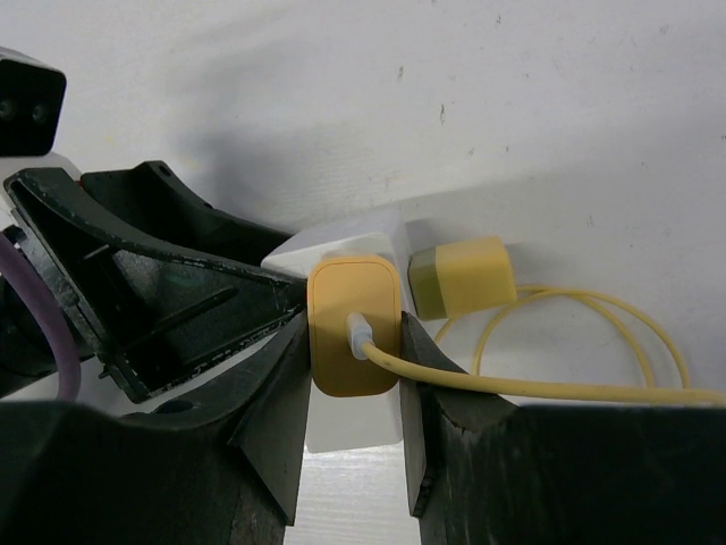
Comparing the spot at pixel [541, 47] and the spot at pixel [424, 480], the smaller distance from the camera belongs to the spot at pixel [424, 480].
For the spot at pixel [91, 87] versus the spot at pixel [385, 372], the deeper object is the spot at pixel [91, 87].
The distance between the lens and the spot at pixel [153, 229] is 230 millimeters.
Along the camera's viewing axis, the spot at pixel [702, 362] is 223 millimeters out.
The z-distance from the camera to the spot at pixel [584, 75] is 244 millimeters.
